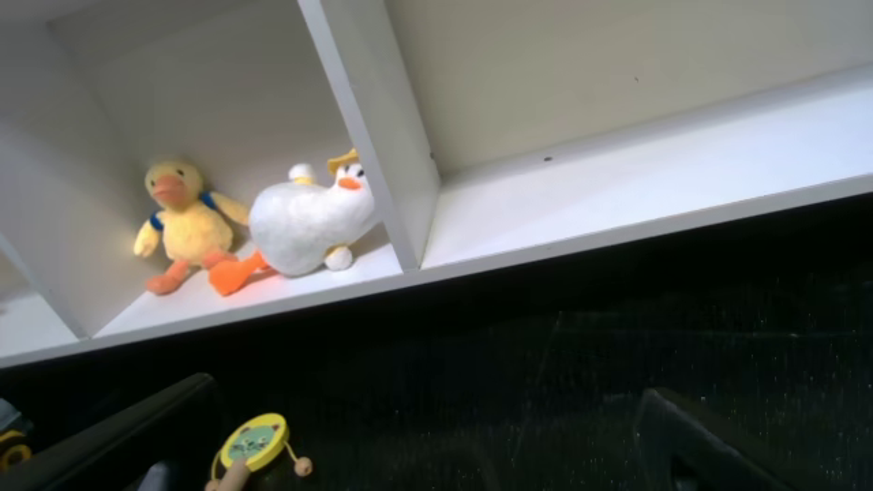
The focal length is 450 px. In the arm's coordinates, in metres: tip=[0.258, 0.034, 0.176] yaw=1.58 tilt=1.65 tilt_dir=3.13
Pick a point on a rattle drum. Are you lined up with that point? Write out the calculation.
Rattle drum: pixel (251, 448)
Going straight down, the gripper lands: below the picture
Error right in the picture: about -0.205 m
Error up in the picture: about 0.129 m
Picture right, in the arm's axes = (cos(yaw), sin(yaw)) = (cos(1.58), sin(1.58)) = (-0.009, 1.000)
Picture up, in the arm's axes = (-sin(yaw), cos(yaw)) = (-1.000, -0.009)
Move = error right * picture right + error up * picture up = -0.205 * (-0.009, 1.000) + 0.129 * (-1.000, -0.009) = (-0.127, -0.206) m
Goal = tip + move = (0.258, 0.034) + (-0.127, -0.206) = (0.131, -0.172) m
Length of the move = sqrt((-0.127)^2 + (-0.206)^2) = 0.242 m
Lined up (within 0.02 m)? 0.242 >= 0.02, so no
